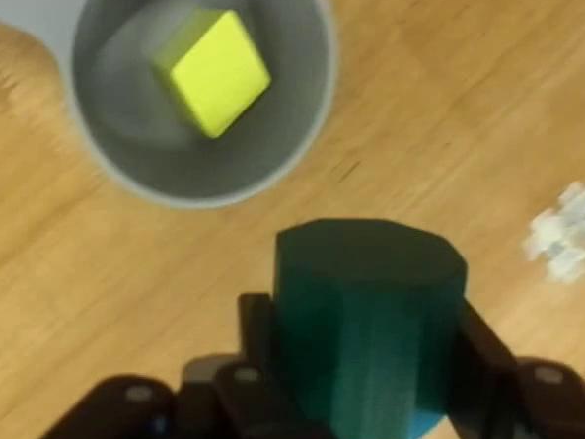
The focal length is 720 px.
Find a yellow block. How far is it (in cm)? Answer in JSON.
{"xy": [210, 64], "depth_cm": 24.0}
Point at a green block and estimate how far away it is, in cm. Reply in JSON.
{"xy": [368, 271], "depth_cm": 13.8}
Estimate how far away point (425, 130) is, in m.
0.316
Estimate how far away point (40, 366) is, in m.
0.302
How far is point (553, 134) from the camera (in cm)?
33.7
